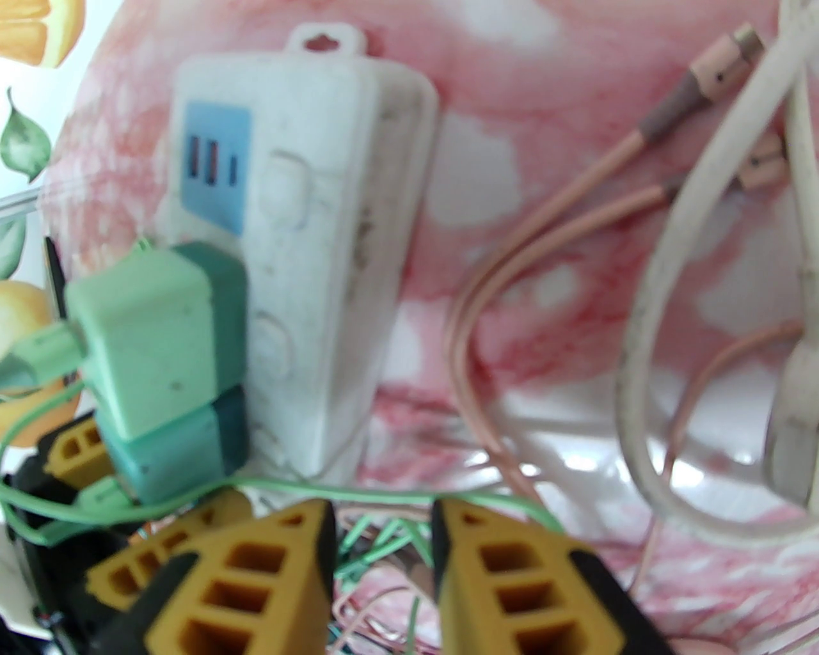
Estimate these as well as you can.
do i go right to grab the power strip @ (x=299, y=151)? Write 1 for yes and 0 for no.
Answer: 0
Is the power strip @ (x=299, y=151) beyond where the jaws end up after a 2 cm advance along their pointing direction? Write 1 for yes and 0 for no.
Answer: 1
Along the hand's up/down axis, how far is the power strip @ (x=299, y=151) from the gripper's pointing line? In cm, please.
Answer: 7.6 up
